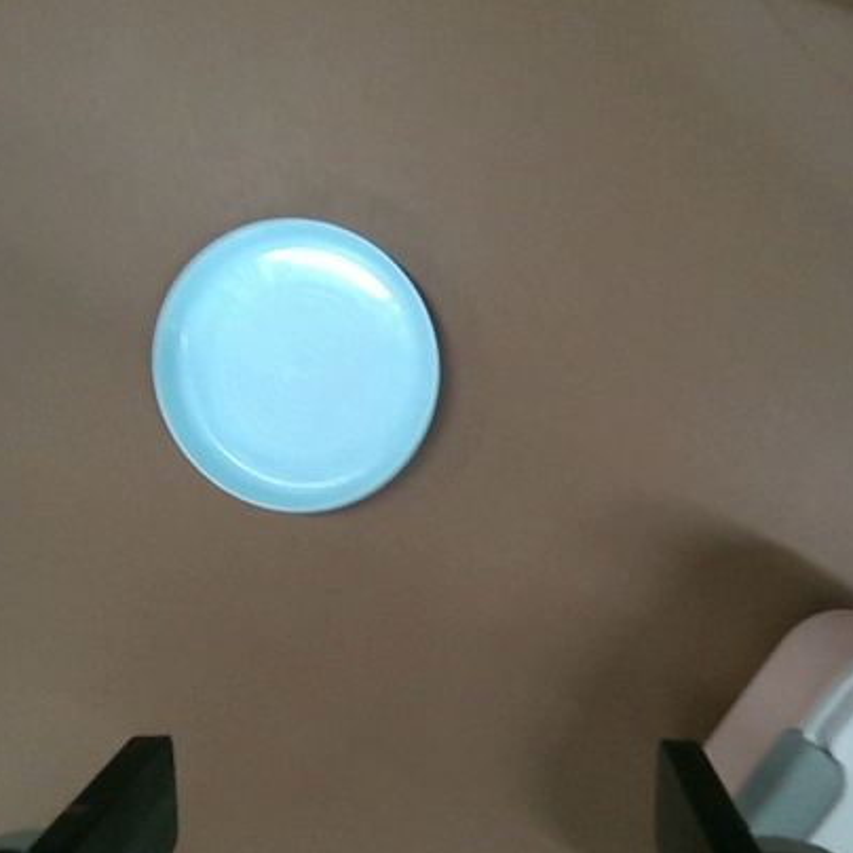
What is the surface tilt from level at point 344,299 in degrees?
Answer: around 5 degrees
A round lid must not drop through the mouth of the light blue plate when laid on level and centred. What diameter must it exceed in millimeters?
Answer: around 172 mm
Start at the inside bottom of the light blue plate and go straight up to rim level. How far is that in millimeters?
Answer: around 10 mm
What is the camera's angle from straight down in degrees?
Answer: around 8 degrees
